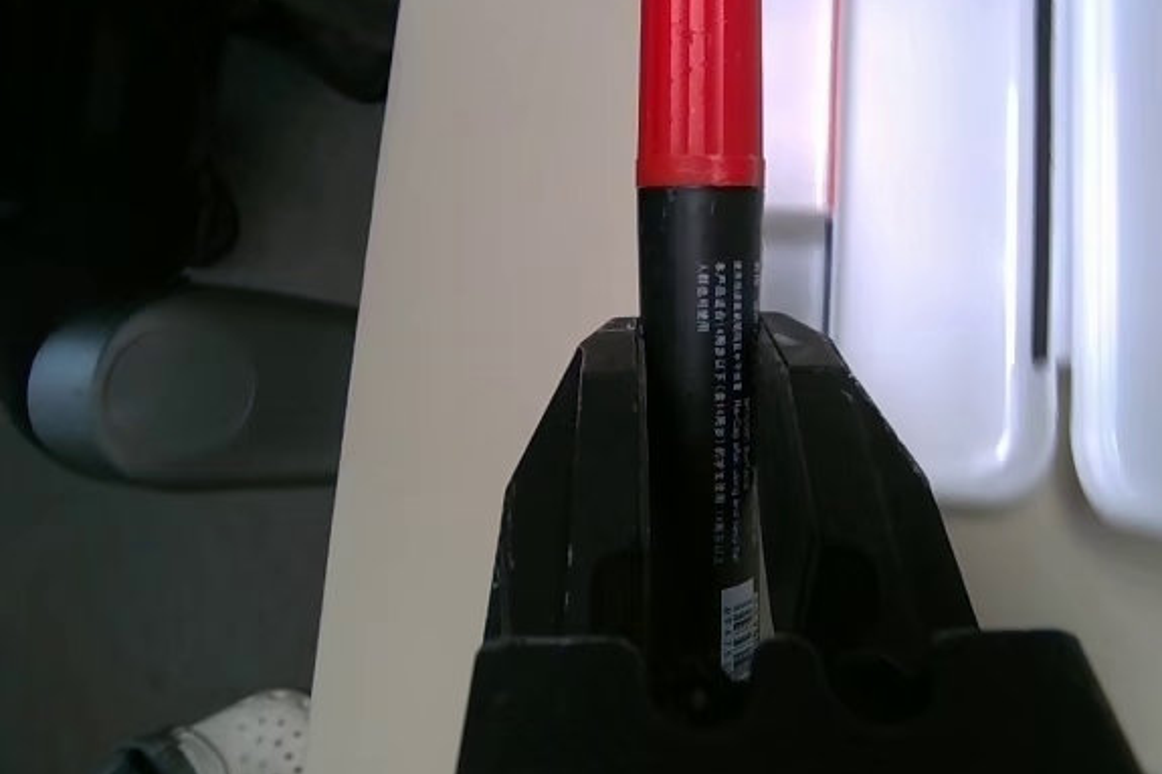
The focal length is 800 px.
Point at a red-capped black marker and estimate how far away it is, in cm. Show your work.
Pixel: (702, 79)
Endpoints: (641, 311), (756, 311)
Apparent size = 756 − 641 = 115 px
Real size ≈ 1.6 cm
Distance from the camera = focal length × real size ÷ apparent size = 800 × 1.6 ÷ 115 = 11.1 cm
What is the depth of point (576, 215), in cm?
19.1
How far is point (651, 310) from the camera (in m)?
0.111
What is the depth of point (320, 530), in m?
0.949
